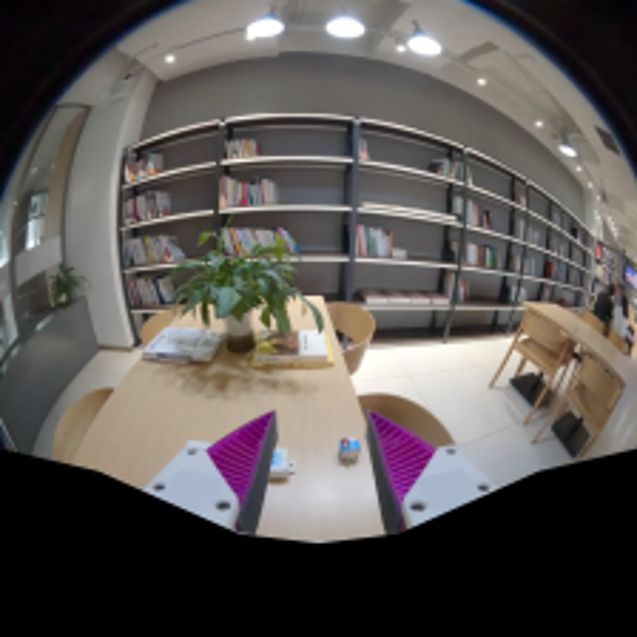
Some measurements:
Tell me if point (291,120) is nearer to the camera than 2.4 m.
A) No
B) Yes
B
how far away is point (382,265) from the camera in this shot
A) 1.11 m
B) 3.37 m
C) 2.33 m
D) 1.61 m
C
Between point (447,288) and point (473,209), which is nearer the lens?
A) point (473,209)
B) point (447,288)
A
what is distance of point (385,331) to the camera
A) 1.63 m
B) 3.96 m
C) 2.54 m
D) 6.18 m
C
